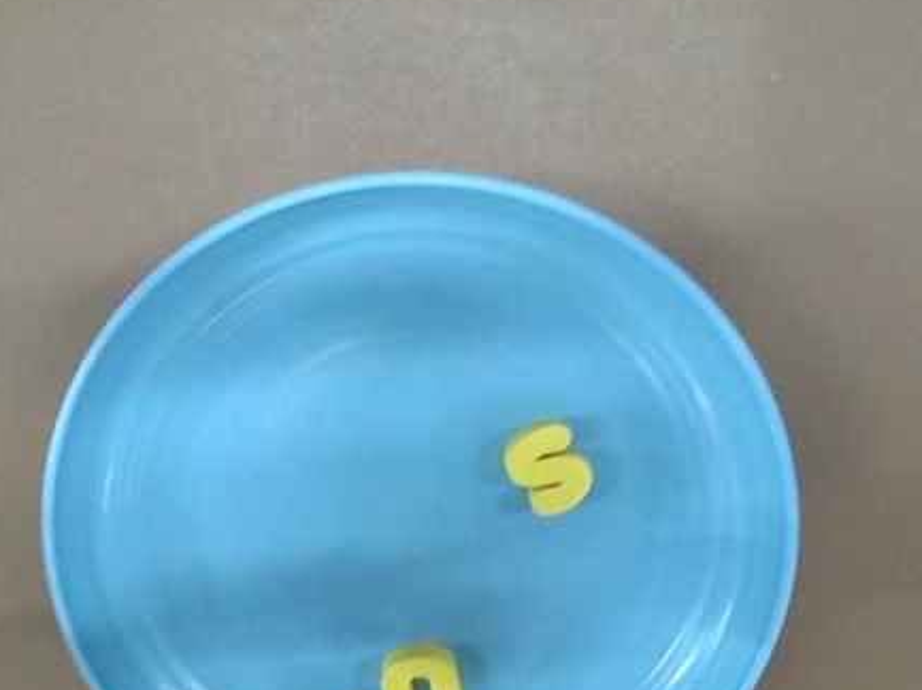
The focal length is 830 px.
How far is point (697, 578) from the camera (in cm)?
23.2
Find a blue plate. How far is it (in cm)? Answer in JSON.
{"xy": [284, 503], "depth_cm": 23.6}
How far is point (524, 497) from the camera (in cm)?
23.4
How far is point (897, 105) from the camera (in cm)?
20.6
